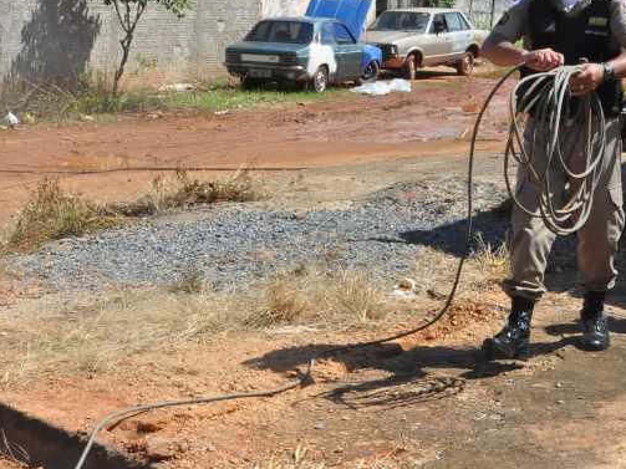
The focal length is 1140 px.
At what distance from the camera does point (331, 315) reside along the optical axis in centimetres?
630

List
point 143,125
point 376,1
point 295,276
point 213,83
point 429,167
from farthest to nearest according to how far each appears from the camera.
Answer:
point 376,1 > point 213,83 > point 143,125 > point 429,167 > point 295,276

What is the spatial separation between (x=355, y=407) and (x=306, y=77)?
17288 mm

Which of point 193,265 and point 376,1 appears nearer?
point 193,265

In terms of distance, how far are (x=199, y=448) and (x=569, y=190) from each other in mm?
2199

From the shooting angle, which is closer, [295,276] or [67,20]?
[295,276]

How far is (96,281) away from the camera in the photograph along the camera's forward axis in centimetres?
712

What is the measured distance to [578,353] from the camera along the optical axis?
5647 mm

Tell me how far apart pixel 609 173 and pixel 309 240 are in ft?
9.55

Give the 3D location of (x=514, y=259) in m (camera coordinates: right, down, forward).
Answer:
(0.95, 0.12, 5.44)

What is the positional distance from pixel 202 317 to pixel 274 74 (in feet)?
52.7

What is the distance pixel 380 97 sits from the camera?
22403 millimetres

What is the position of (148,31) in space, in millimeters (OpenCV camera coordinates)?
(-3261, -4030, 22515)

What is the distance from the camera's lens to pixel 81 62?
68.4 ft

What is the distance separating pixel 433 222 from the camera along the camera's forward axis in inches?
338

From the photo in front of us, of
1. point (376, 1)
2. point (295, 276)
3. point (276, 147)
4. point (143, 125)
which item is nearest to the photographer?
point (295, 276)

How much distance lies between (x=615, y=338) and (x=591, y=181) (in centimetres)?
94

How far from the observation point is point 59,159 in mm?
13496

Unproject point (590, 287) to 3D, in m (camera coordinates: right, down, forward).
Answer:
(1.35, 0.26, 5.68)

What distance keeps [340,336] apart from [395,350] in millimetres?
376

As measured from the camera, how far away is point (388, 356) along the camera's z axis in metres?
5.64

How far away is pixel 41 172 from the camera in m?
12.5
